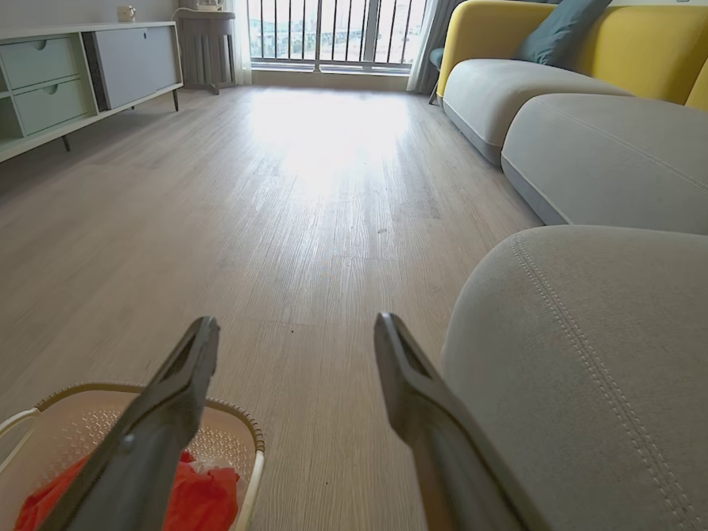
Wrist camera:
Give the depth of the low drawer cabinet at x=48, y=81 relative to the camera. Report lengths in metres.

About 1.27 metres.

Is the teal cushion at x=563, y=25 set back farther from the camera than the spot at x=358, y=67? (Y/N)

N.

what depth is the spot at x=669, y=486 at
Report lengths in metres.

About 0.25 metres.

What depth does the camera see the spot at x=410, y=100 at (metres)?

About 3.08 metres.

